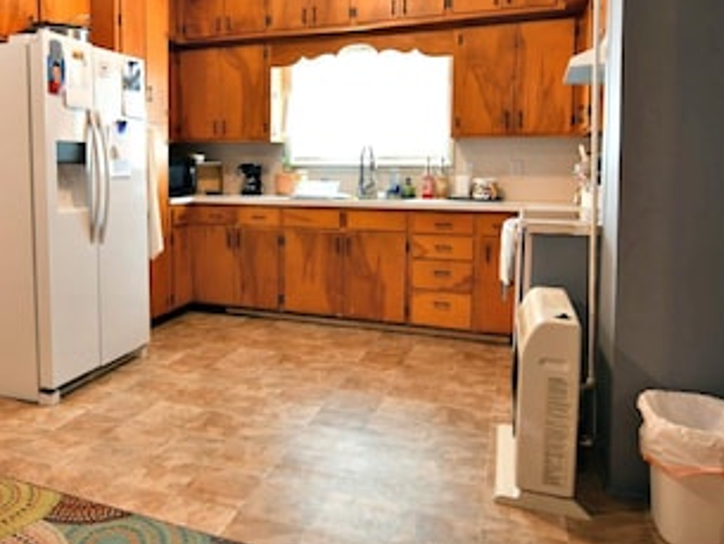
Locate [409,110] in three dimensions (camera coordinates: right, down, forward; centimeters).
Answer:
(32, -121, 516)

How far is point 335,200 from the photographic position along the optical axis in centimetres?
479

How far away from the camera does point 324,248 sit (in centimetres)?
480

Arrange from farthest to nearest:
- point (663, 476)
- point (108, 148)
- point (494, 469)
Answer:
point (108, 148) → point (494, 469) → point (663, 476)

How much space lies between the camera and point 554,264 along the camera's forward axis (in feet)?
10.3

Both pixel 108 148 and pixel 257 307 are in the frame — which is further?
pixel 257 307

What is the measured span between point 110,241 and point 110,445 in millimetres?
1196

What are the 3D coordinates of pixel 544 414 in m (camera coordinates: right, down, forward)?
(0.59, 0.47, 2.54)

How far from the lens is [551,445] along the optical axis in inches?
101

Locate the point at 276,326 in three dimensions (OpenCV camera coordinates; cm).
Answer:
(-63, 38, 484)

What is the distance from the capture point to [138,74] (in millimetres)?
3627

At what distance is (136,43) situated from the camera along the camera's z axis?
420 cm

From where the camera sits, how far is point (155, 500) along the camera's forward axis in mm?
2405

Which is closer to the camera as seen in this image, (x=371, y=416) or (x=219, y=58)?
(x=371, y=416)

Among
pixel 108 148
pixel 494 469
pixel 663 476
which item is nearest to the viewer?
pixel 663 476

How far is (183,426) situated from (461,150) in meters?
2.99

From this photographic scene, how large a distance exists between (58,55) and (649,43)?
2.42 meters

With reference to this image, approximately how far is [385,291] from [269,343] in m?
0.87

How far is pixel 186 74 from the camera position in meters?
5.12

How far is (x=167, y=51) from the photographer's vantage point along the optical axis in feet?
15.7

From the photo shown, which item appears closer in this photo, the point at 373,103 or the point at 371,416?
the point at 371,416

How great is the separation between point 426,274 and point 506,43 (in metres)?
1.59

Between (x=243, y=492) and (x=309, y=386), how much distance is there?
1175 millimetres
